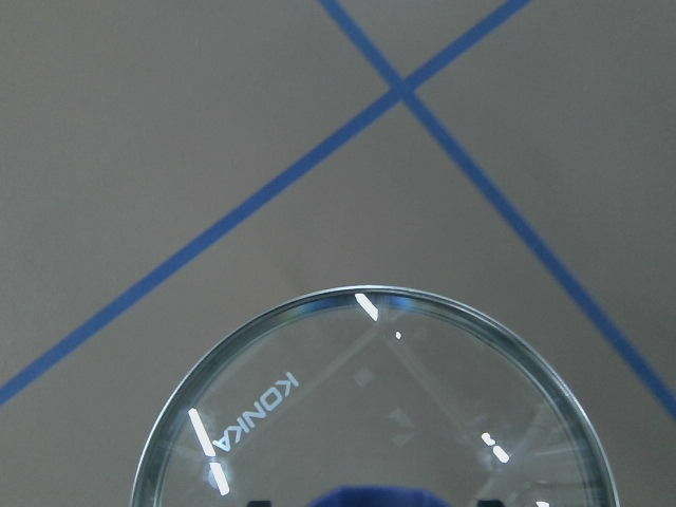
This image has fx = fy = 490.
depth from camera for the spot at pixel (191,208)
Measure in inches. about 12.5 in
distance from the spot at pixel (191,208) to the spot at pixel (223,126)? Measure in inches. about 2.3 in
Estimate depth: the spot at pixel (71,170). Measure in inches. about 12.6 in
What's the camera's distance to the spot at pixel (505,97)? Measure in inches. about 12.5 in
what is distance of the spot at pixel (223,126) to the camera
Measure in inches. about 12.6 in
Find the distance between the spot at pixel (630,307) and the camera. Measure in inches. about 12.0 in
